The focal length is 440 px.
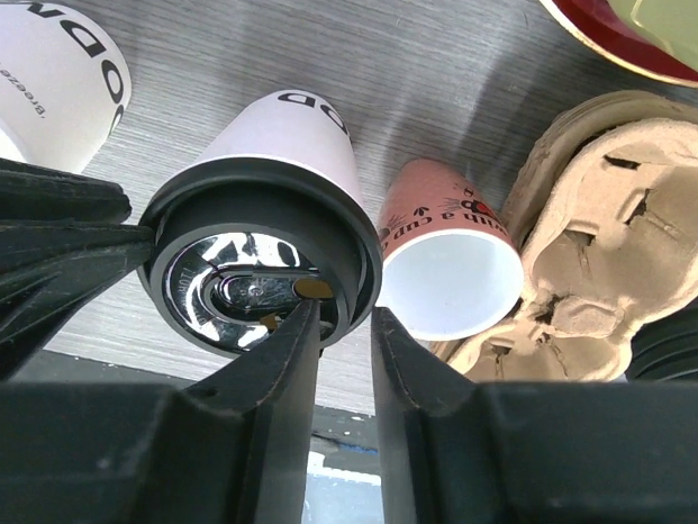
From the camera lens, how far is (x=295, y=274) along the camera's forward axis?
142 millimetres

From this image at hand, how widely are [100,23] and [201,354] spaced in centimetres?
25.1

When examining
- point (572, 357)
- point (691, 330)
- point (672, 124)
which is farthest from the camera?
point (691, 330)

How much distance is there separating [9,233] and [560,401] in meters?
0.110

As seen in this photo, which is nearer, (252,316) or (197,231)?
(197,231)

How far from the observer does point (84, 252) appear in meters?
0.115

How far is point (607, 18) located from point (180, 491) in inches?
9.27

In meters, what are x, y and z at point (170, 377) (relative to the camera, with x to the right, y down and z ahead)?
(-0.160, 0.103, 0.392)

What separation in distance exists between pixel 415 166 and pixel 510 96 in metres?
0.062

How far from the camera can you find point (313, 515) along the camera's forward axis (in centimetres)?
56.9

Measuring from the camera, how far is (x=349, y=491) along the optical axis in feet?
1.721

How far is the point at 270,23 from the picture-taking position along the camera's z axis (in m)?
0.213

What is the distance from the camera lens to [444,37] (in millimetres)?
216

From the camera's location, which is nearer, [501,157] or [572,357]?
[501,157]

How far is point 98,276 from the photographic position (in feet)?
0.423

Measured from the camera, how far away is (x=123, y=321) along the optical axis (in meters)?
0.348

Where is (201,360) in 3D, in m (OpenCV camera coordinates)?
(-0.126, 0.084, 0.377)

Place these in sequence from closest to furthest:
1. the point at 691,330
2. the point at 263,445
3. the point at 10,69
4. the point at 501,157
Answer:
1. the point at 263,445
2. the point at 10,69
3. the point at 501,157
4. the point at 691,330

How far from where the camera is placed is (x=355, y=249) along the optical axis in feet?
0.484

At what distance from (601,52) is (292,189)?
160 mm

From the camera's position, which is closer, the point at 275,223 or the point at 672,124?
the point at 275,223

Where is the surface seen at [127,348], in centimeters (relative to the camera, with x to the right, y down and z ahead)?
(-18.6, 7.2, 36.8)
